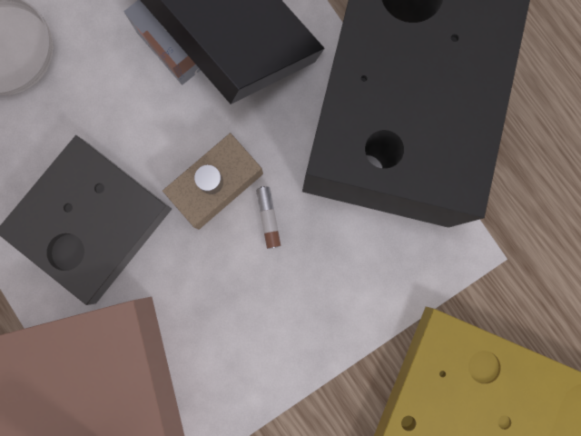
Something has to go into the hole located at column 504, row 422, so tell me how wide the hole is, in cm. 0.9 centimetres.
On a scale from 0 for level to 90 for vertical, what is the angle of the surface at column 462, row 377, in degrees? 0°.
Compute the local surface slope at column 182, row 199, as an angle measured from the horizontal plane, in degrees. 0°.
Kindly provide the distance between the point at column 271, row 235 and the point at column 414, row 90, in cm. 13.8 centimetres.
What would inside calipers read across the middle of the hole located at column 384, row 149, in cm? 2.4 centimetres.
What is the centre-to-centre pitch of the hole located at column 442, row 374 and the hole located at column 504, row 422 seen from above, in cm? 5.2 centimetres.
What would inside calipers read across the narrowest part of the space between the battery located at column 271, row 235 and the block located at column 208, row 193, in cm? 0.6 centimetres.
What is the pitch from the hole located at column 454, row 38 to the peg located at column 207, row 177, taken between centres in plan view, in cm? 17.7 centimetres.
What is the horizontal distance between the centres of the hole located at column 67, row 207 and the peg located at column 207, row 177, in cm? 10.1 centimetres.
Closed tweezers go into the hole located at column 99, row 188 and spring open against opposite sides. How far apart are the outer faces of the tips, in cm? 0.7 centimetres.
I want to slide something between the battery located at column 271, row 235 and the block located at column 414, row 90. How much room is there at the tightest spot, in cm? 2.2 centimetres.
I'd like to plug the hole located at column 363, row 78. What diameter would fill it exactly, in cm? 0.4 centimetres.
